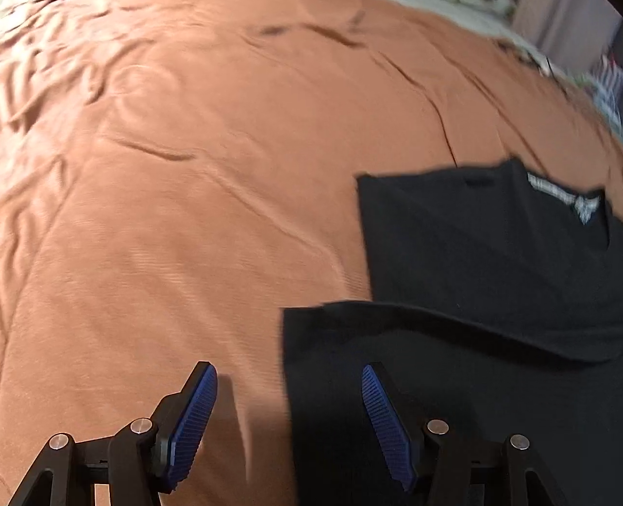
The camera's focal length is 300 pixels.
> Camera distance of the orange bed cover at (x=114, y=194)?
(A) 25.9 cm (B) 43.7 cm (C) 15.3 cm (D) 9.1 cm
C
> Would the black T-shirt at (x=502, y=253) be more than 40 cm from the camera in this shot?
(A) No (B) Yes
A
> Let me know the depth of pixel (x=290, y=475).
(A) 9.5 cm (B) 17.7 cm
A
